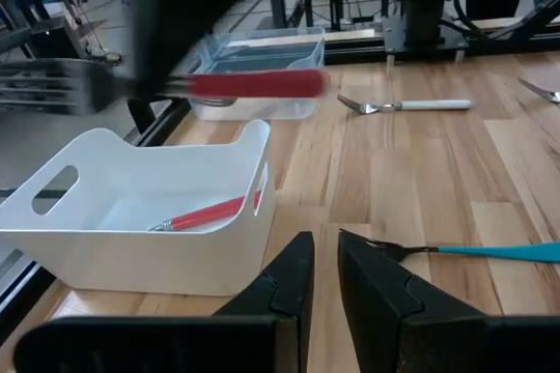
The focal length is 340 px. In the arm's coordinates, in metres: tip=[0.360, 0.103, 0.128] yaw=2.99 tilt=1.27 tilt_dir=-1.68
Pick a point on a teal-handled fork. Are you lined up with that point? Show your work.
Teal-handled fork: pixel (552, 252)
Spot straight below the gripper: below the image
Error right in the image ≈ 0.165 m
Error up in the image ≈ 0.095 m
Image right, in the arm's axes = (cos(yaw), sin(yaw)) = (cos(2.99), sin(2.99)) = (-0.989, 0.151)
Image up, in the arm's axes = (-sin(yaw), cos(yaw)) = (-0.151, -0.989)
Move = error right × image right + error up × image up = 0.165 × (-0.989, 0.151) + 0.095 × (-0.151, -0.989) = (-0.178, -0.069) m
New position = tip + move = (0.360, 0.103) + (-0.178, -0.069) = (0.182, 0.034) m
Distance to move = √((-0.178)² + (-0.069)²) = 0.191 m
Lined up (within 0.02 m)? 0.191 ≥ 0.02, so no
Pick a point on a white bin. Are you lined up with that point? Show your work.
White bin: pixel (142, 185)
Spot straight below the gripper: below the image
Error right in the image ≈ -0.196 m
Error up in the image ≈ 0.216 m
Image right, in the arm's axes = (cos(yaw), sin(yaw)) = (cos(2.99), sin(2.99)) = (-0.989, 0.151)
Image up, in the arm's axes = (-sin(yaw), cos(yaw)) = (-0.151, -0.989)
Move = error right × image right + error up × image up = -0.196 × (-0.989, 0.151) + 0.216 × (-0.151, -0.989) = (0.161, -0.243) m
New position = tip + move = (0.360, 0.103) + (0.161, -0.243) = (0.521, -0.140) m
Distance to move = √(0.161² + (-0.243)²) = 0.291 m
Lined up (within 0.02 m)? 0.291 ≥ 0.02, so no
